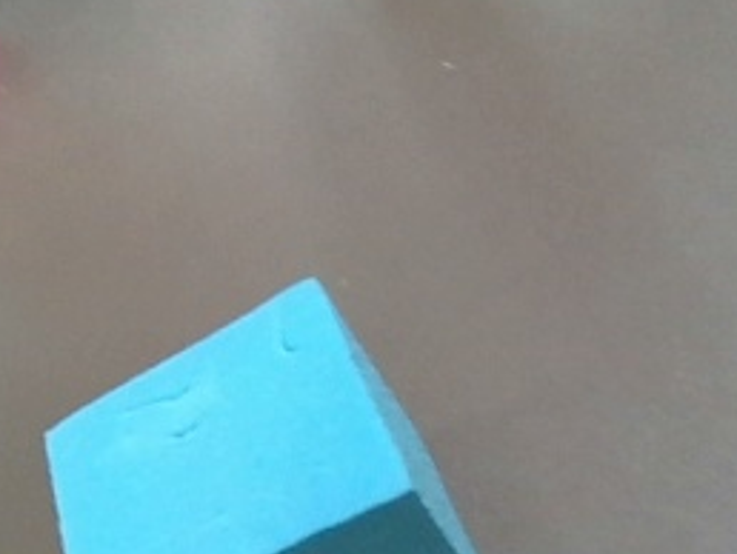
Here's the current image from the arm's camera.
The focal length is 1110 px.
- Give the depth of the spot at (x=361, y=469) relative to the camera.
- approximately 7.2 in
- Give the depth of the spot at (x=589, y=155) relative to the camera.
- approximately 11.8 in
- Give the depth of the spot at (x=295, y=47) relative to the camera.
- approximately 15.5 in
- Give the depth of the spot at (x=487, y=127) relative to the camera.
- approximately 12.7 in
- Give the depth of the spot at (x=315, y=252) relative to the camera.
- approximately 12.5 in
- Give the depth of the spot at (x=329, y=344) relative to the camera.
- approximately 8.1 in
